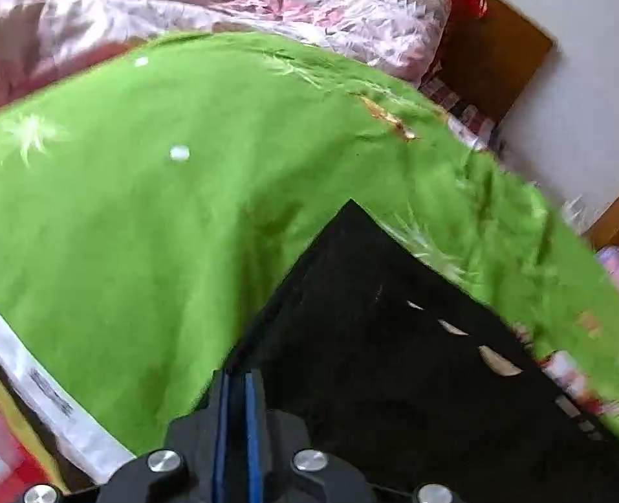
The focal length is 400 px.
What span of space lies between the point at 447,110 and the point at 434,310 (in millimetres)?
1205

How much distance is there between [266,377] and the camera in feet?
0.479

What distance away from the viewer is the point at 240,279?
0.556ft

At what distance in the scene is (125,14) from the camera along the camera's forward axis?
41.3 cm

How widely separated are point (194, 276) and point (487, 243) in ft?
0.672

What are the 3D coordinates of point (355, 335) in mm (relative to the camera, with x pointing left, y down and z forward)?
(-20, 36, 170)

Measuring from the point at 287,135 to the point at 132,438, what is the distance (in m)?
0.186

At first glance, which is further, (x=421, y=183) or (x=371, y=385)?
(x=421, y=183)

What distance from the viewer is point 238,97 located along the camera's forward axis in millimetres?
254

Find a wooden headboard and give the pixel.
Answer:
[500,29]

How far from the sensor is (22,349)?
13.4 centimetres

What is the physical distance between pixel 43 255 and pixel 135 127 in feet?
0.324

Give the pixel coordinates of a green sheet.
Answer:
(144,217)

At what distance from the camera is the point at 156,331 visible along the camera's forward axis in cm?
15.1

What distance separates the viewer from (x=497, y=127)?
1463 mm

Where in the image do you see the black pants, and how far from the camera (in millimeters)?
[370, 365], 164 millimeters

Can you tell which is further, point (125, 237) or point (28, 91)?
point (28, 91)

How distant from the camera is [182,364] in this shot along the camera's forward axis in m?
0.148

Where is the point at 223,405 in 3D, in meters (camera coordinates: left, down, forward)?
(0.023, 0.042, 0.102)
